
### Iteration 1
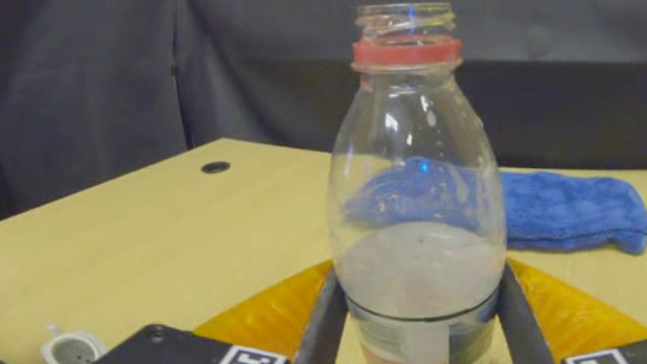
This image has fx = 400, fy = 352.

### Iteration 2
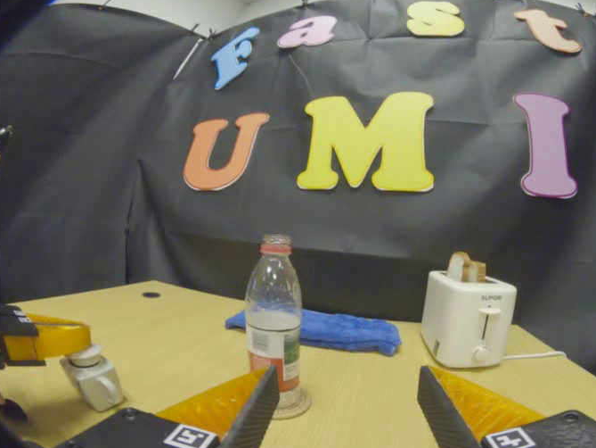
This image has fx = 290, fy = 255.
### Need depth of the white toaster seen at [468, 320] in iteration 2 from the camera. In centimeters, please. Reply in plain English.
Looks like 35.9 cm.

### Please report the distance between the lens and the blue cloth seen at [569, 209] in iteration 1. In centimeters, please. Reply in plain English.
Around 36.5 cm.

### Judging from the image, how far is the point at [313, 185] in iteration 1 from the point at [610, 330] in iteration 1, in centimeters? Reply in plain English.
About 53.6 cm.

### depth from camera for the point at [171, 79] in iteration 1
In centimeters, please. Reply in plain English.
Roughly 111.7 cm from the viewpoint.

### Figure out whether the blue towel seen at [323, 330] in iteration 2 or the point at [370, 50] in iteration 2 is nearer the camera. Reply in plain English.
The blue towel seen at [323, 330] in iteration 2 is the nearer one.

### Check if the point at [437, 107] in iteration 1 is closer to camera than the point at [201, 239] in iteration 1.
yes

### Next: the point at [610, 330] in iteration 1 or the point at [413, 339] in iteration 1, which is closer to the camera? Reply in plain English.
The point at [610, 330] in iteration 1 is nearer the lens.

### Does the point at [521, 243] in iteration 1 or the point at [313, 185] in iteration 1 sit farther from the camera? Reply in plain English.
The point at [313, 185] in iteration 1 is farther.

